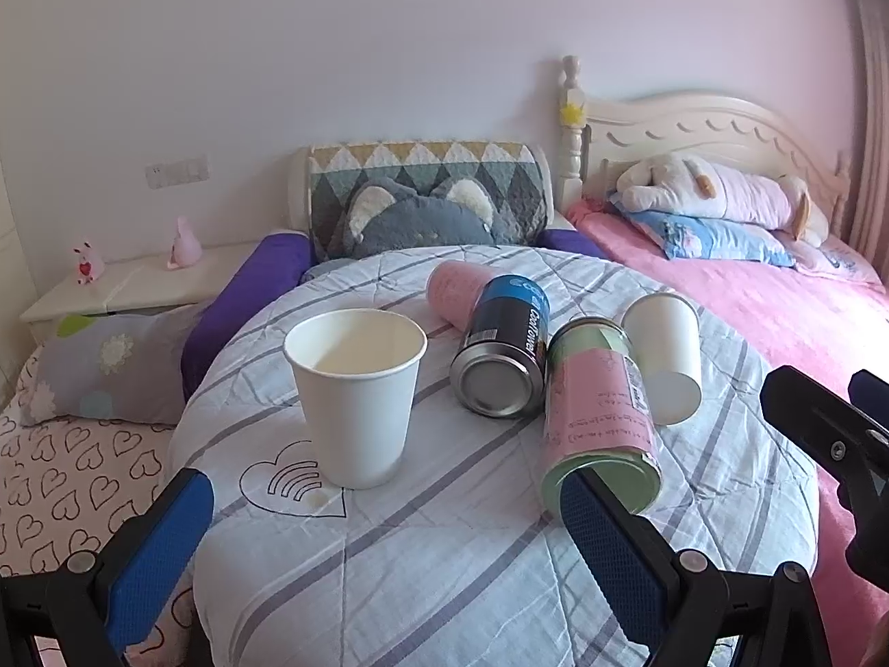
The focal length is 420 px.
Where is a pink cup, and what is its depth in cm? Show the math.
Position in the image: (455, 290)
Edge pixels: (438, 317), (470, 263)
Span in the image = sqrt((470 - 438)^2 + (317 - 263)^2) = 63 px
Real span ≈ 5.9 cm
Depth = focal length * real span / span in the image = 420 * 5.9 / 63 = 39.3 cm
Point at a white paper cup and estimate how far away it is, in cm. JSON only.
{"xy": [356, 396], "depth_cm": 19.9}
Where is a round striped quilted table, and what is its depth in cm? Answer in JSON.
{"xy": [462, 585], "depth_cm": 18.5}
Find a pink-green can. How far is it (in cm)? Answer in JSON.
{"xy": [599, 420], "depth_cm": 19.6}
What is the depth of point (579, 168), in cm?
119.9
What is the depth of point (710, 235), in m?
0.94
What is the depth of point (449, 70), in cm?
108.7
